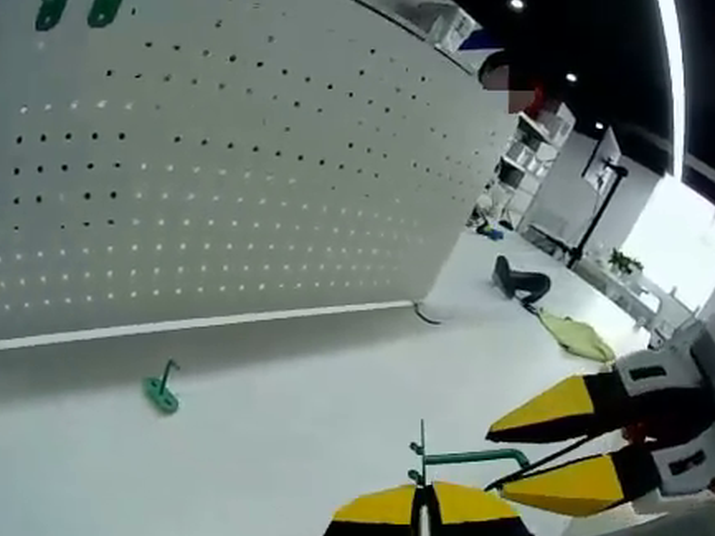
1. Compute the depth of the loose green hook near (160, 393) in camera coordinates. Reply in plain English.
From the viewpoint of this photo, the loose green hook near (160, 393) is 267 mm away.
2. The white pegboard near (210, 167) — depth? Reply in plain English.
Along the camera's viewing axis, the white pegboard near (210, 167) is 295 mm out.
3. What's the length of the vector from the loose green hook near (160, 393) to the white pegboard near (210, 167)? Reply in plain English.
Between the loose green hook near (160, 393) and the white pegboard near (210, 167), the distance is 206 mm.
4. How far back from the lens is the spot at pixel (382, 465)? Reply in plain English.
From the lens, the spot at pixel (382, 465) is about 290 mm away.
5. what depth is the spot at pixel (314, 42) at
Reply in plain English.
The spot at pixel (314, 42) lies at roughly 274 mm from the camera.
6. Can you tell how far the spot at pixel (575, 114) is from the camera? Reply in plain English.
From the lens, the spot at pixel (575, 114) is about 4318 mm away.
